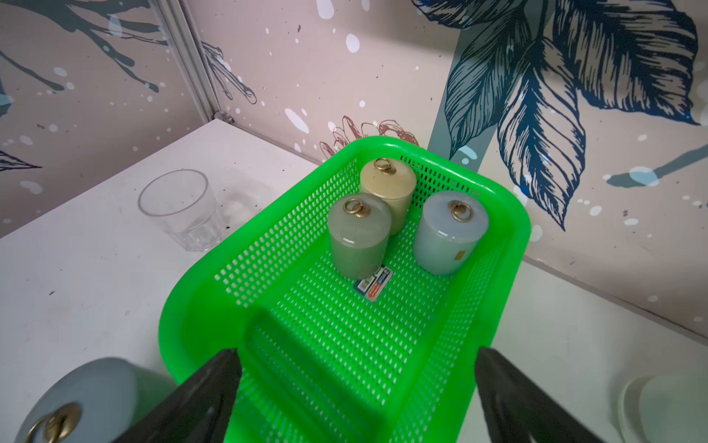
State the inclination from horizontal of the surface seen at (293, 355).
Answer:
2 deg
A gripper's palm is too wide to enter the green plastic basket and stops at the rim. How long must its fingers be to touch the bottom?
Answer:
9 cm
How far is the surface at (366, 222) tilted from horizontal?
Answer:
19 deg
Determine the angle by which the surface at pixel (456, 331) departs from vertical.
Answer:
11 deg
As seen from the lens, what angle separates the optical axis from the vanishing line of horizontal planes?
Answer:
50 deg
